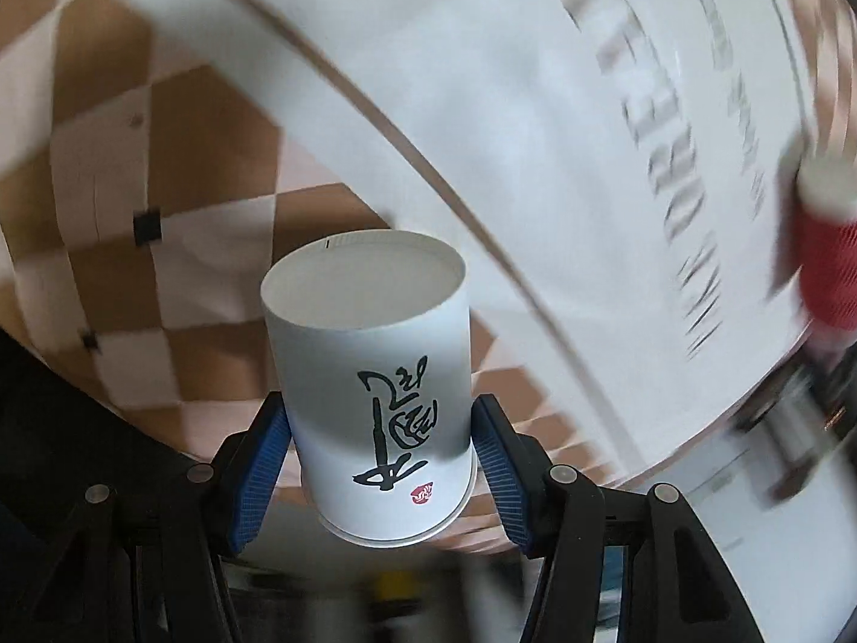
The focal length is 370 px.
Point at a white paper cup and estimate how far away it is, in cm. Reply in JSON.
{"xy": [368, 323], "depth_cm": 8.2}
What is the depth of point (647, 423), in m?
0.300
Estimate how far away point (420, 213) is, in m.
0.141
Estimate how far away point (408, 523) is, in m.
0.109
